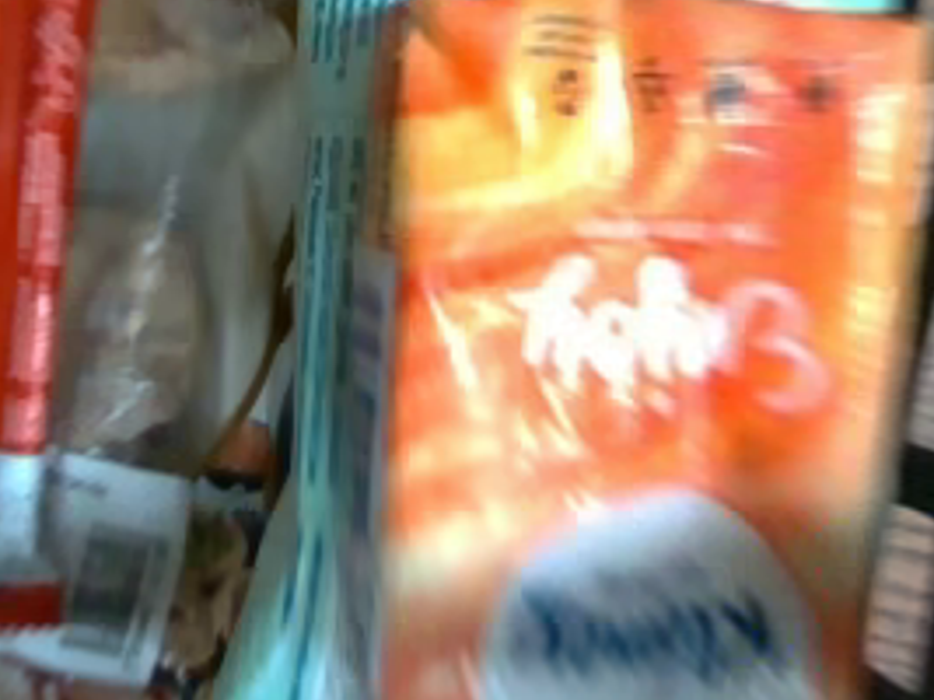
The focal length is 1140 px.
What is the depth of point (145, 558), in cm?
20.3
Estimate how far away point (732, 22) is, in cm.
10.8
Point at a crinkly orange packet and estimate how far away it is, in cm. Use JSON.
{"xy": [638, 267], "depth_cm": 10.9}
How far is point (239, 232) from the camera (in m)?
0.213
